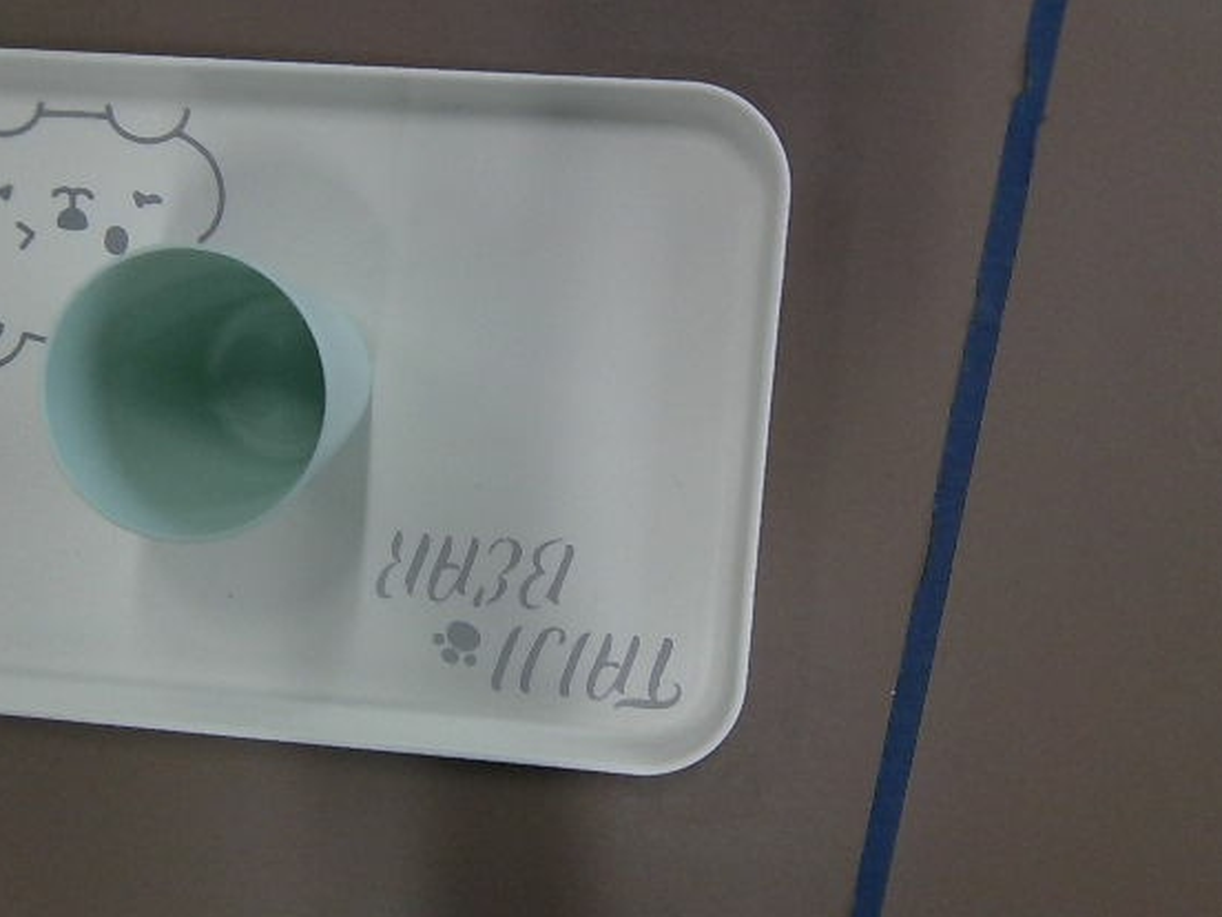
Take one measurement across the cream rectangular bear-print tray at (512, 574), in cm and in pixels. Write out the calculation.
Actual size ≈ 22.4 cm
Edges: (286, 737), (319, 65)
Size in the image = √((319 - 286)² + (737 - 65)²) = 673 px
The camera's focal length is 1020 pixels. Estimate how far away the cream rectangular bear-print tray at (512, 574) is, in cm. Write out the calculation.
Depth = focal length × actual size / size in the image = 1020 × 22.4 / 673 = 33.9 cm
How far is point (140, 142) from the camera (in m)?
0.339
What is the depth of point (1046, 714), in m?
0.337
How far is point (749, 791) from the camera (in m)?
0.346
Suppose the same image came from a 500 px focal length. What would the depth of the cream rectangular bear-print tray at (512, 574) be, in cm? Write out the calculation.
Depth = focal length × actual size / size in the image = 500 × 22.4 / 673 = 16.6 cm
